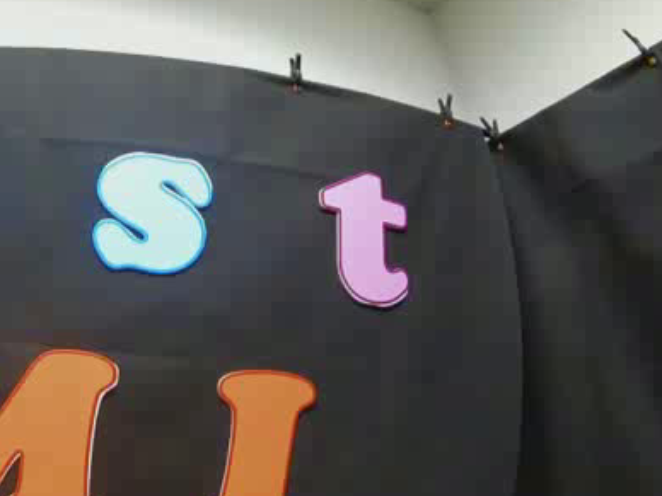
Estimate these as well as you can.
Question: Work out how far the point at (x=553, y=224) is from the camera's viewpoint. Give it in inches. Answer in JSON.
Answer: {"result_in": 45.1}

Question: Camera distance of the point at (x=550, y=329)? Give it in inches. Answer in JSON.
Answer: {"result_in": 41.4}

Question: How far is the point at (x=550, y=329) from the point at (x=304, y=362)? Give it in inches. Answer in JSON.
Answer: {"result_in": 20.6}

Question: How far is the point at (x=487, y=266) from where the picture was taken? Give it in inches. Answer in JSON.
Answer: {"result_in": 44.0}

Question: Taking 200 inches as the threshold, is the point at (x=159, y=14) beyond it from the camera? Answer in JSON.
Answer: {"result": false}

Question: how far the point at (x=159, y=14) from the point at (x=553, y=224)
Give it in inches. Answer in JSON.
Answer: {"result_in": 58.9}

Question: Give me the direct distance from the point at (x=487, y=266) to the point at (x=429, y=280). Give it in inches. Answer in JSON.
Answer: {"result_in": 6.3}

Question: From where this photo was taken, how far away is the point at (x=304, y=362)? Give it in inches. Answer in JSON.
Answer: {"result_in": 34.2}

